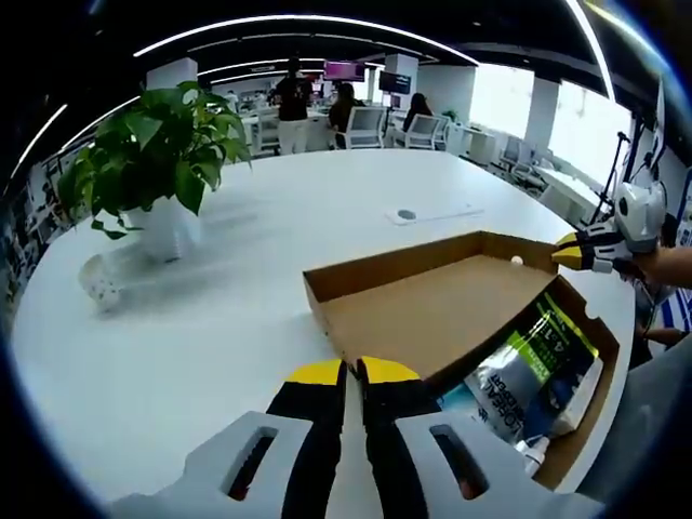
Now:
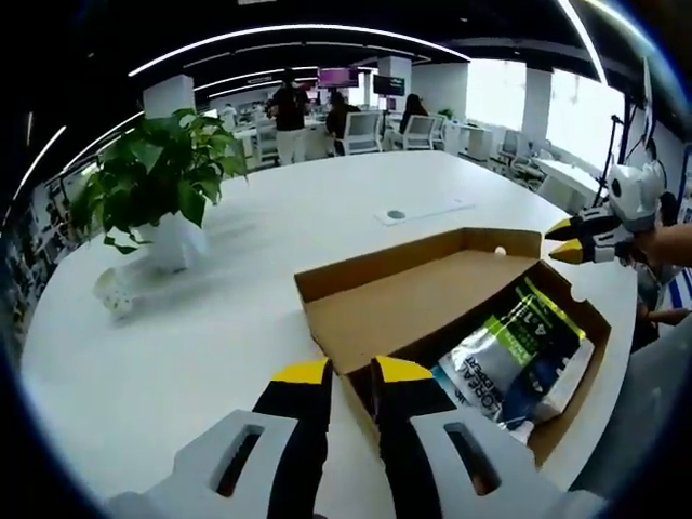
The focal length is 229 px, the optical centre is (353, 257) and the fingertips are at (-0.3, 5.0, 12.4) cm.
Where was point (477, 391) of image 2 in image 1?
[500, 409]
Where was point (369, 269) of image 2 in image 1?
[383, 270]
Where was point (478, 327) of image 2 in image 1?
[502, 343]
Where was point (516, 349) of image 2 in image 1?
[537, 367]
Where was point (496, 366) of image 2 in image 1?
[519, 383]
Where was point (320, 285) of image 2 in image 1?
[333, 285]
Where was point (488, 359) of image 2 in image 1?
[511, 377]
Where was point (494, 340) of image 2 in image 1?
[517, 356]
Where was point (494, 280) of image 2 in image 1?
[518, 294]
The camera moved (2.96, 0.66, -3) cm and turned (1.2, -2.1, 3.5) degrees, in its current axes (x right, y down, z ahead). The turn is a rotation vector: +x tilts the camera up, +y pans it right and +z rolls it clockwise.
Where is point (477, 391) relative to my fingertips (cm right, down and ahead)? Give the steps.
In image 1: (500, 409)
Lens distortion: too large to triangulate
Depth by eye ≈ 16.0 cm
Right of the camera ≈ 11.3 cm
Down from the camera ≈ 12.2 cm
Offset = (right, down, depth) - fingertips = (11.3, 12.2, 16.0) - (-0.3, 5.0, 12.4) = (11.6, 7.2, 3.6) cm
Between the fingers? no
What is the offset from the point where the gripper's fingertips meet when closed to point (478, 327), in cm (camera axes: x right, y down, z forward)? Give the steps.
In image 1: (502, 343)
Lens distortion: too large to triangulate
Depth by eye ≈ 20.2 cm
Right of the camera ≈ 12.8 cm
Down from the camera ≈ 7.1 cm
Offset = (right, down, depth) - fingertips = (12.8, 7.1, 20.2) - (-0.3, 5.0, 12.4) = (13.1, 2.1, 7.8) cm
Between the fingers? no
